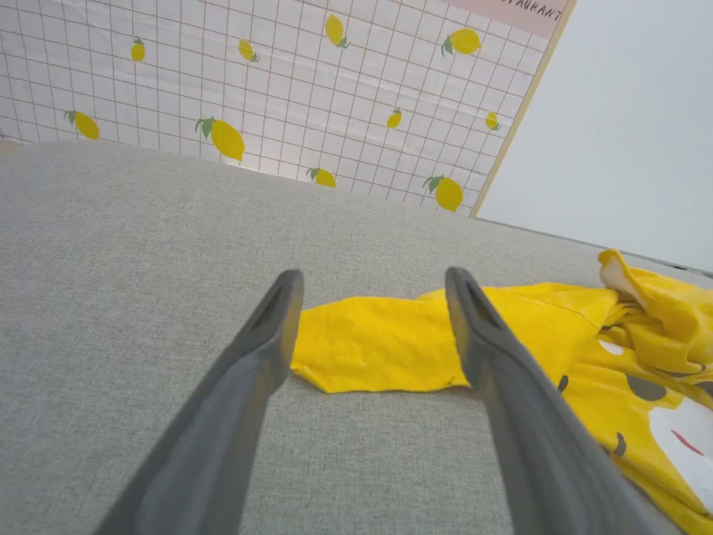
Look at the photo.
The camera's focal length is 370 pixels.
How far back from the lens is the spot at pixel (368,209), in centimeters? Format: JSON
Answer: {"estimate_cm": 41.0}
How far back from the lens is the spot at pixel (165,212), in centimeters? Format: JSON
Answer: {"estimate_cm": 30.4}
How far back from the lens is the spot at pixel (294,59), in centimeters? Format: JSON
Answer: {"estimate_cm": 78.8}
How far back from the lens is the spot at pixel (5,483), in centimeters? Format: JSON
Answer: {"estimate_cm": 14.0}
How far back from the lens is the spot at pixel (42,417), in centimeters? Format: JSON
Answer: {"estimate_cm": 16.1}
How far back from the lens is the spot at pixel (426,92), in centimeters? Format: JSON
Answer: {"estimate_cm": 83.2}
